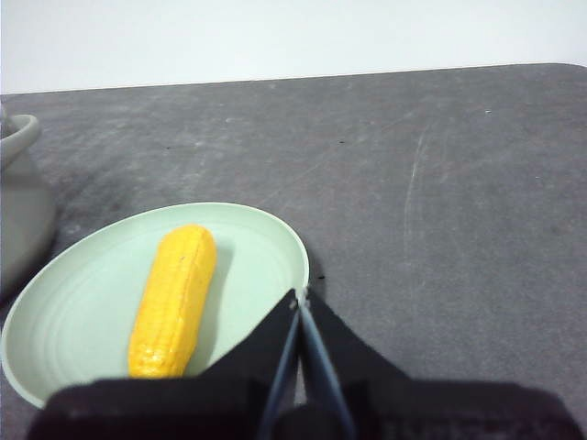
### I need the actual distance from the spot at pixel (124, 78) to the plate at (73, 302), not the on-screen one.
approximately 630mm

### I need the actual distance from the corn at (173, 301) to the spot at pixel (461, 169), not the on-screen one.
approximately 320mm

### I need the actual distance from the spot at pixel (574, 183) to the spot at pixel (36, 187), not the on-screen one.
approximately 471mm

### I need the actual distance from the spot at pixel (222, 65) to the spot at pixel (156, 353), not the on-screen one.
approximately 654mm

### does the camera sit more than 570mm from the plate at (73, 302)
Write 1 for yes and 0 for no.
0

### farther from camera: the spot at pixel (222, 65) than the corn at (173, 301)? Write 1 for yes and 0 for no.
1

